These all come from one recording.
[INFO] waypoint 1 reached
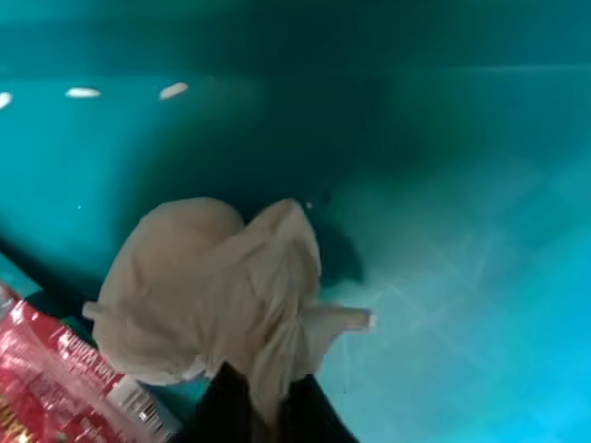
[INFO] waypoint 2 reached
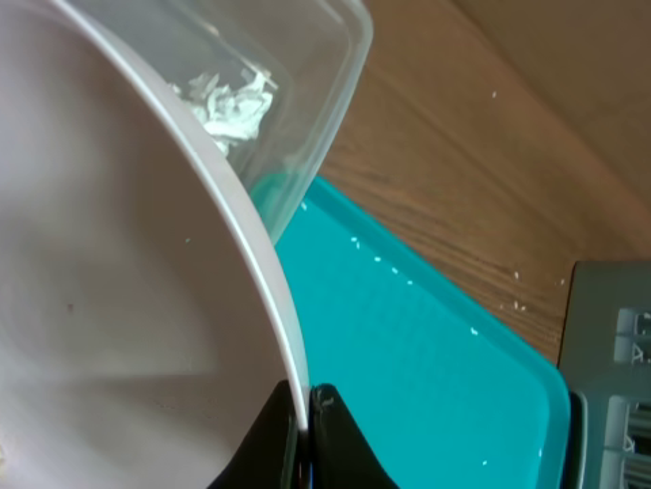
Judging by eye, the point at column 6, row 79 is 9.6 centimeters from the camera.
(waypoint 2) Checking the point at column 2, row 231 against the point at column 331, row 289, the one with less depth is the point at column 2, row 231.
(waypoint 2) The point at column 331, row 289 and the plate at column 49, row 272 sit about 25.3 centimeters from each other.
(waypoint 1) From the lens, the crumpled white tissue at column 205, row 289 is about 8.4 centimeters away.
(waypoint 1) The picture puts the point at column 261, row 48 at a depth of 7.7 centimeters.
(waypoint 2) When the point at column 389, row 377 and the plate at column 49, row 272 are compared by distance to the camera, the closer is the plate at column 49, row 272.
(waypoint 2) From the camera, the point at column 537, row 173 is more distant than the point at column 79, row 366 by 43.1 centimeters.
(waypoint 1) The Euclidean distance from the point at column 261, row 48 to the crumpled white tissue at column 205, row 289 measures 5.0 centimeters.
